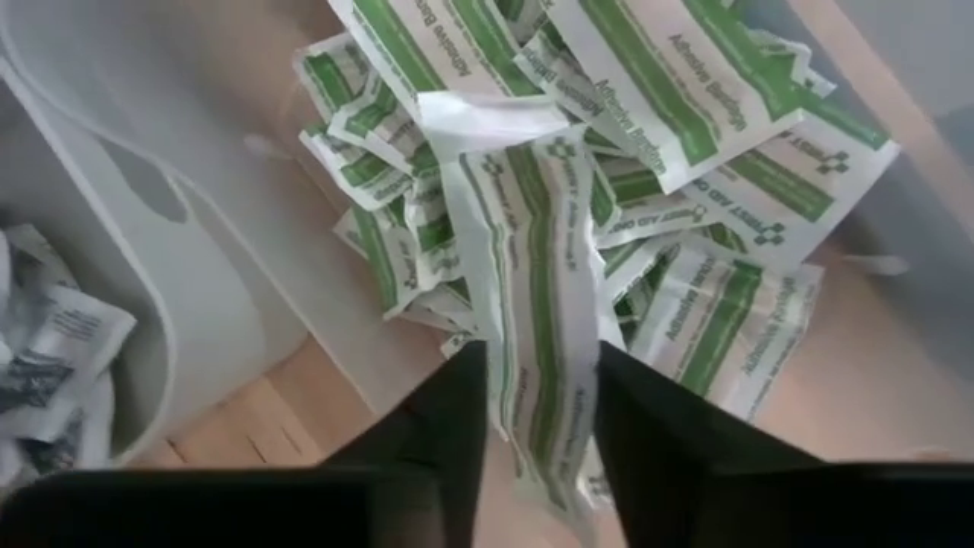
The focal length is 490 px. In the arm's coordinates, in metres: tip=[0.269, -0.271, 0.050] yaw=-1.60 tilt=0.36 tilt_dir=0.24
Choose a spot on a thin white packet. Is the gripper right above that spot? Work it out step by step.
Thin white packet: pixel (783, 192)
Spot straight below the gripper: (542, 357)
Error right in the image ≈ 0.053 m
Error up in the image ≈ 0.037 m
Image right, in the arm's axes = (cos(yaw), sin(yaw)) = (cos(-1.60), sin(-1.60)) = (-0.029, -1.000)
Image up, in the arm's axes = (-sin(yaw), cos(yaw)) = (1.000, -0.029)
Move = error right * image right + error up * image up = 0.053 * (-0.029, -1.000) + 0.037 * (1.000, -0.029) = (0.035, -0.054) m
Target = tip + move = (0.269, -0.271) + (0.035, -0.054) = (0.304, -0.325) m
Length of the move = sqrt(0.035^2 + (-0.054)^2) = 0.064 m
Lined up (within 0.02 m)? 0.064 >= 0.02, so no
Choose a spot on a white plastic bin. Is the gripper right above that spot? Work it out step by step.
White plastic bin: pixel (163, 70)
Spot straight below the gripper: (542, 357)
Error right in the image ≈ -0.129 m
Error up in the image ≈ 0.086 m
Image right, in the arm's axes = (cos(yaw), sin(yaw)) = (cos(-1.60), sin(-1.60)) = (-0.029, -1.000)
Image up, in the arm's axes = (-sin(yaw), cos(yaw)) = (1.000, -0.029)
Move = error right * image right + error up * image up = -0.129 * (-0.029, -1.000) + 0.086 * (1.000, -0.029) = (0.090, 0.127) m
Target = tip + move = (0.269, -0.271) + (0.090, 0.127) = (0.359, -0.144) m
Length of the move = sqrt(0.090^2 + 0.127^2) = 0.156 m
Lined up (within 0.02 m)? 0.156 >= 0.02, so no
